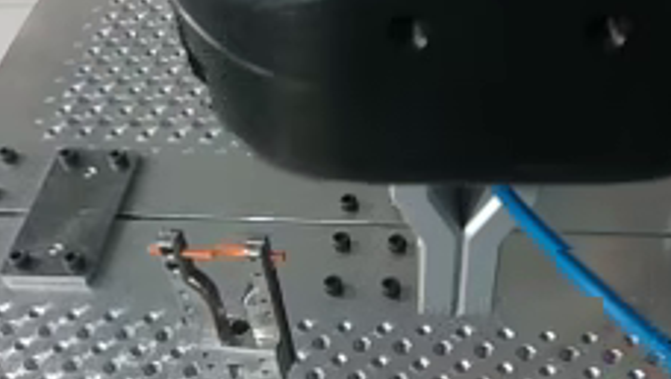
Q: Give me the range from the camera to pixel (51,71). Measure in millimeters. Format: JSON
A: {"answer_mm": 616}
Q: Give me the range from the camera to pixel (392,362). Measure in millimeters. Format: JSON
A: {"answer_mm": 421}
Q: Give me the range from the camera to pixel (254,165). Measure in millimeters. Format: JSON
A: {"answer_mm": 531}
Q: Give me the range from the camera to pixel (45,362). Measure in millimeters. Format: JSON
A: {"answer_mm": 446}
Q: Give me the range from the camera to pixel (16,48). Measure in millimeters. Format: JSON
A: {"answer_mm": 639}
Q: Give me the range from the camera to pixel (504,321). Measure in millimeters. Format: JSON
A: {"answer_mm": 431}
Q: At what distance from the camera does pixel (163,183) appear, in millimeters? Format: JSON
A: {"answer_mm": 529}
